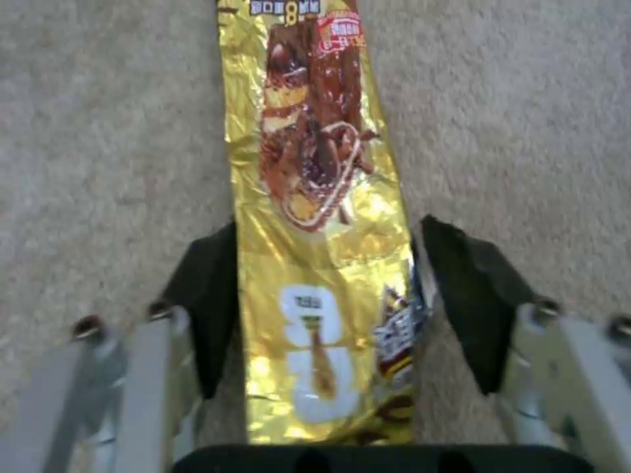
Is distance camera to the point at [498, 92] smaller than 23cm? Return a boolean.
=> True
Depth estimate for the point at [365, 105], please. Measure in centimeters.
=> 12.7cm
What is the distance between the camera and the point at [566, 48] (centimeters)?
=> 18.9cm
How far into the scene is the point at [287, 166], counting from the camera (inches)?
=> 4.6in
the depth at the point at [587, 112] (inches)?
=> 6.8in
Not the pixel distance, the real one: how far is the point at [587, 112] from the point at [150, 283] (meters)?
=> 0.223m
